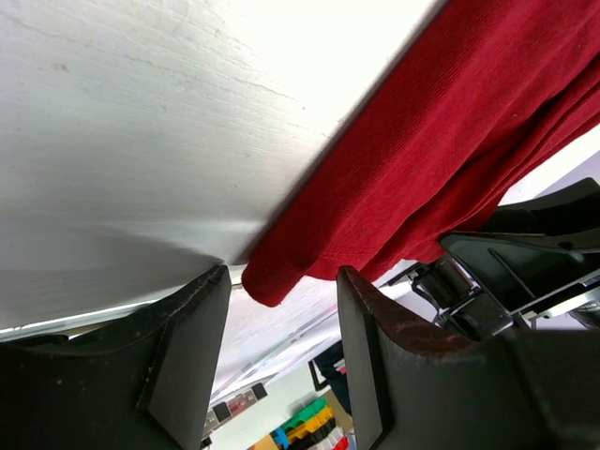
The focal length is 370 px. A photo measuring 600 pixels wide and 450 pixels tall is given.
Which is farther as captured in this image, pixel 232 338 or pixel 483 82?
pixel 232 338

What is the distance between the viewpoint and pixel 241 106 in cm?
8.1

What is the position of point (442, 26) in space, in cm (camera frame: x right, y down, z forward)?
(3.8, -5.2, 9.3)

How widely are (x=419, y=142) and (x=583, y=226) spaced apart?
0.231m

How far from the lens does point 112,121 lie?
0.067 m

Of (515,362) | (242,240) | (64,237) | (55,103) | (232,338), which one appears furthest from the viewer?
(232,338)

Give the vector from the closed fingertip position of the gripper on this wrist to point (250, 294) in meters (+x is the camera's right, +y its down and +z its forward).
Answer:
(-0.013, 0.012, 0.008)

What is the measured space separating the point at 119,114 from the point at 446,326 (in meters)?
0.528

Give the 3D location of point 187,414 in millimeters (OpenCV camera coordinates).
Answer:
(-28, 49, 97)

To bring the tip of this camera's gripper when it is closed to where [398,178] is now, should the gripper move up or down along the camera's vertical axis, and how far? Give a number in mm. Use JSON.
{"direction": "up", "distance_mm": 37}

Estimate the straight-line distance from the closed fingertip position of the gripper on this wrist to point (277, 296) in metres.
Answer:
0.017

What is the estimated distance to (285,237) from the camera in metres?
0.142

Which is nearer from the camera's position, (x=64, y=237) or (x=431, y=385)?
(x=431, y=385)

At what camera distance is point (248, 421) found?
2.667 meters

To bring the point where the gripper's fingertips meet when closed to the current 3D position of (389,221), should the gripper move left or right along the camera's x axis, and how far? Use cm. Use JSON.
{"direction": "right", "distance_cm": 5.2}

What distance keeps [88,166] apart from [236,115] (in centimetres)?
3.2

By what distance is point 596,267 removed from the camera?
244 millimetres

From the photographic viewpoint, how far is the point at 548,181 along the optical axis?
56.1 cm

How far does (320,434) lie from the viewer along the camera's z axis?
2.997 metres

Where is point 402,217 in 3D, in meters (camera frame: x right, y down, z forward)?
(0.055, -0.006, 0.184)

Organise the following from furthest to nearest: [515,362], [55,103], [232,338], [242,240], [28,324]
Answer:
[232,338] → [242,240] → [28,324] → [55,103] → [515,362]

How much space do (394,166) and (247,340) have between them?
0.237m

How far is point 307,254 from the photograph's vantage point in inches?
5.67

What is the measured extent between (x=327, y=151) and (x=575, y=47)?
0.110 meters

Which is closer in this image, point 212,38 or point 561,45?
point 212,38

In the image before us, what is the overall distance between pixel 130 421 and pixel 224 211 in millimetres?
63

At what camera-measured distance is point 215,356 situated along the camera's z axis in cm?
12.8
